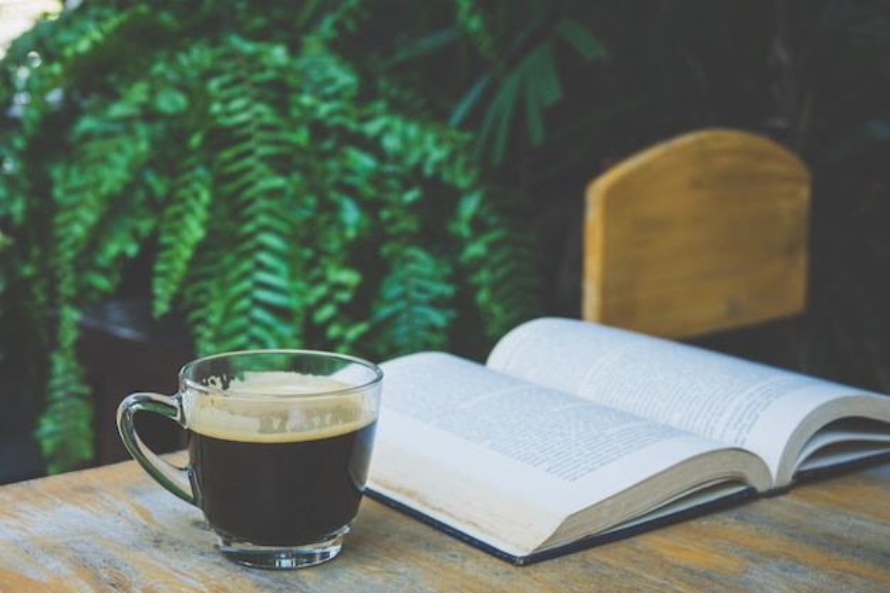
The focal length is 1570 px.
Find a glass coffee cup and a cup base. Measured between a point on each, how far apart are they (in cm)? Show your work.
Glass coffee cup: at (267, 450), depth ≈ 64.3 cm
Cup base: at (283, 552), depth ≈ 65.7 cm
Offset across the image ≈ 4.4 cm
Depth offset = 65.7 − 64.3 = 1.4 cm
Straight-line distance = √(offset across the image² + depth offset²) = √(4.4² + 1.4²) = 4.6 cm
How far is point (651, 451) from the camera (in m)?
0.747
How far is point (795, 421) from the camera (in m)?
0.792
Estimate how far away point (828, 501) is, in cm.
76.2
